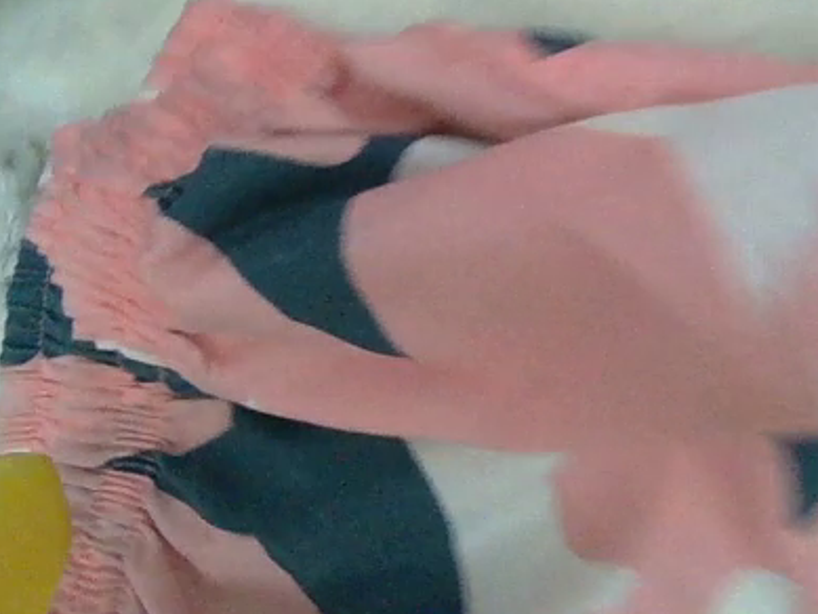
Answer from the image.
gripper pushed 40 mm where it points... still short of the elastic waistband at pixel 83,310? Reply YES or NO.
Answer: YES
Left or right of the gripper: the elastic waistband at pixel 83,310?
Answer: Left
